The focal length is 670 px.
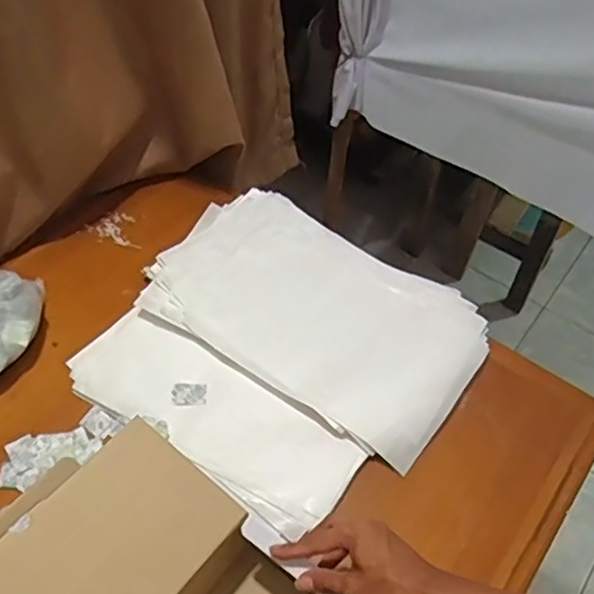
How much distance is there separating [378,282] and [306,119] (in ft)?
3.316

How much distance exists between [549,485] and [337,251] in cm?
41.4

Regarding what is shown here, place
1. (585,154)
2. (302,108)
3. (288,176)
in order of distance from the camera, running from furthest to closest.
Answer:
(302,108), (288,176), (585,154)

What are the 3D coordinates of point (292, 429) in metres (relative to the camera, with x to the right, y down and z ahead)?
(-0.005, 0.159, 0.794)

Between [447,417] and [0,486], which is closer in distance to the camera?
[0,486]

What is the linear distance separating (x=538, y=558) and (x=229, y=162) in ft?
2.266

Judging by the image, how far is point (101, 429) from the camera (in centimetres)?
79.1

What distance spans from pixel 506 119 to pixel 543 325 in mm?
1020

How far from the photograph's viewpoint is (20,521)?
0.596 m

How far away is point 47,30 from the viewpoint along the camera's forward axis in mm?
779

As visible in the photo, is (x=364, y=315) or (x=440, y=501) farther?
(x=364, y=315)

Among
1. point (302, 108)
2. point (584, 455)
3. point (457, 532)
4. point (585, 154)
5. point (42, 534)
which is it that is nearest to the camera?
point (42, 534)

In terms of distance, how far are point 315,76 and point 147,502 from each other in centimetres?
140.2

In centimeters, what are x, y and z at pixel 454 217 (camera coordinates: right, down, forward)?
(44.3, -22.4, 187.1)

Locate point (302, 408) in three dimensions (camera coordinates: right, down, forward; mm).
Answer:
(7, 134, 798)

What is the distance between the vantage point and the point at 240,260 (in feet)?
2.997

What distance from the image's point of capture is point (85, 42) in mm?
843

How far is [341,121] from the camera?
4.045 ft

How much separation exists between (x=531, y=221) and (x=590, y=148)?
86.2 cm

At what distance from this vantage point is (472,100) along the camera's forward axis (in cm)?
107.3

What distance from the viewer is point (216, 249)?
939 millimetres

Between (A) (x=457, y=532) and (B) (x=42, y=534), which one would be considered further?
(A) (x=457, y=532)

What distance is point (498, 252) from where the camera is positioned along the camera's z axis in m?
1.897
